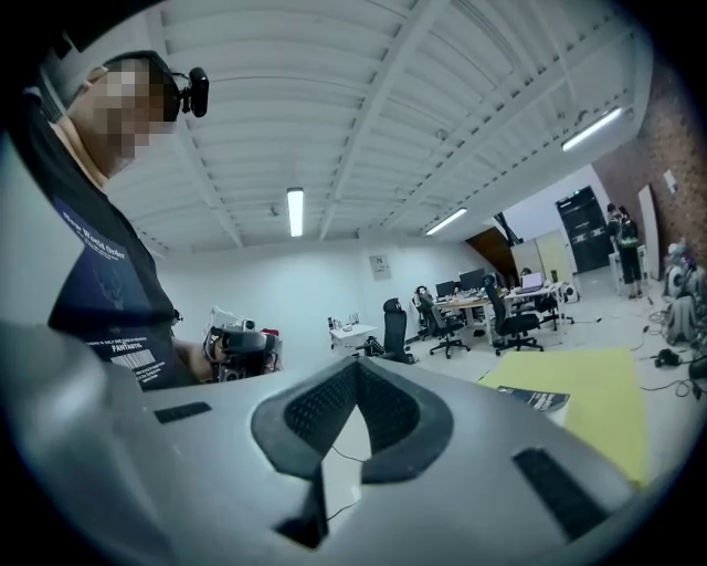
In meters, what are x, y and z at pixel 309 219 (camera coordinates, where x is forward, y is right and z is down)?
(3.119, -0.870, -1.171)

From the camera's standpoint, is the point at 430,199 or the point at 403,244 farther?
the point at 403,244

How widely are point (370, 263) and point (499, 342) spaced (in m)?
2.950

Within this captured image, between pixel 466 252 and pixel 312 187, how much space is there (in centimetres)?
538.7

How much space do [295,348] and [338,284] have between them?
159.9cm

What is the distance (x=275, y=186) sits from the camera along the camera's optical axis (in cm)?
205.6

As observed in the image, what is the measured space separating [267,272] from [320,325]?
5.104ft

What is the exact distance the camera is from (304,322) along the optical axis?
323.3 cm

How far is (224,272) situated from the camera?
9.761 feet

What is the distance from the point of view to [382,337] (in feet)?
11.484

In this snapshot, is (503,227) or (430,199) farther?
(503,227)

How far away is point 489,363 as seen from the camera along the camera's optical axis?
1718mm

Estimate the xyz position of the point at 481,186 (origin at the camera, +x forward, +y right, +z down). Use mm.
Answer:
(2776, 2702, -1975)

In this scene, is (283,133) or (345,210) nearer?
(283,133)

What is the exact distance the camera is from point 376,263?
12.762 feet

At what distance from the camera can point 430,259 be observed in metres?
4.530

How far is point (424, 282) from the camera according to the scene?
4.263 meters
